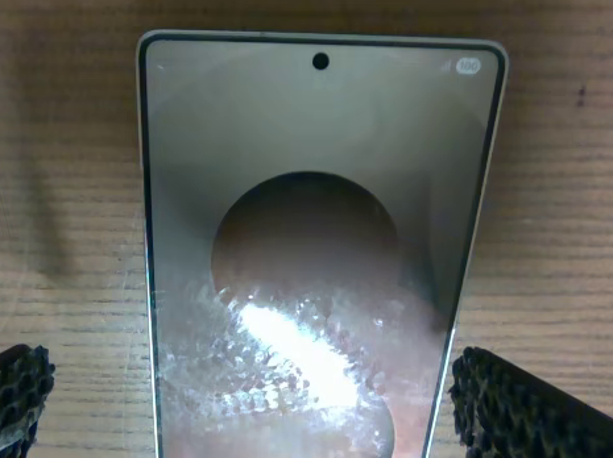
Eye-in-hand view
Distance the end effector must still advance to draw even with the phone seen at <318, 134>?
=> 2.9 centimeters
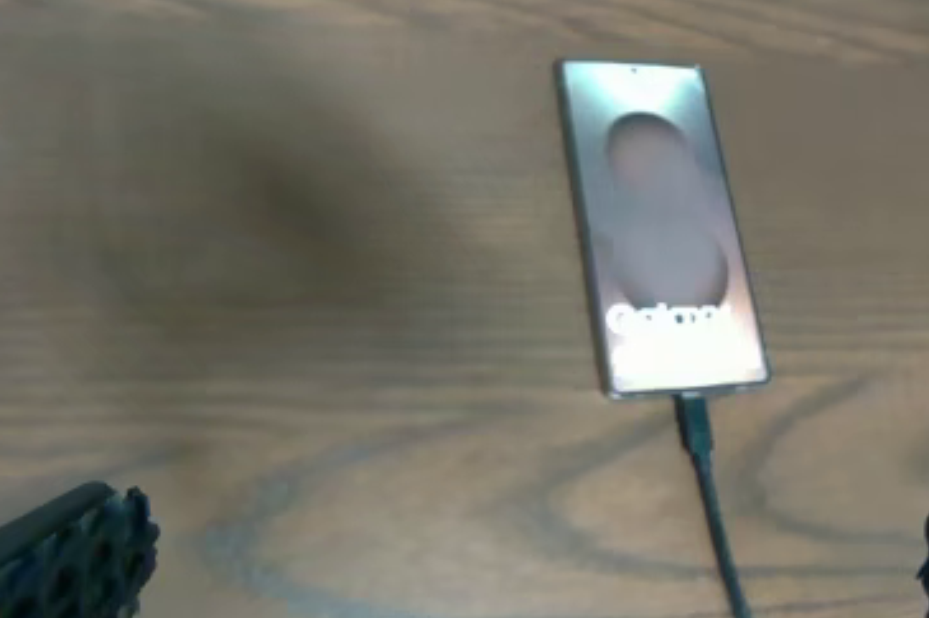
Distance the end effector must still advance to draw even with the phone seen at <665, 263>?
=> 25.7 centimeters
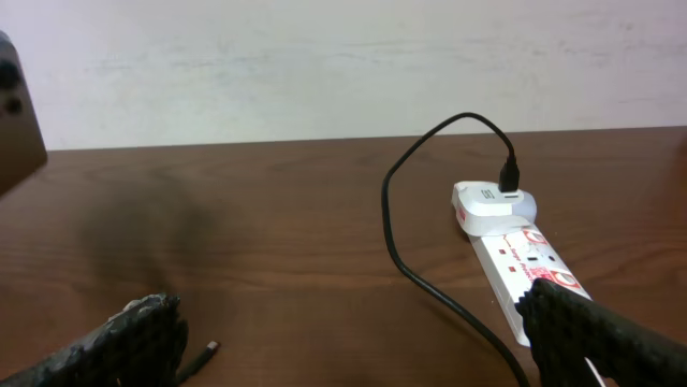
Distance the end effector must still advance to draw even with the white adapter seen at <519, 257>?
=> 17.5 centimeters
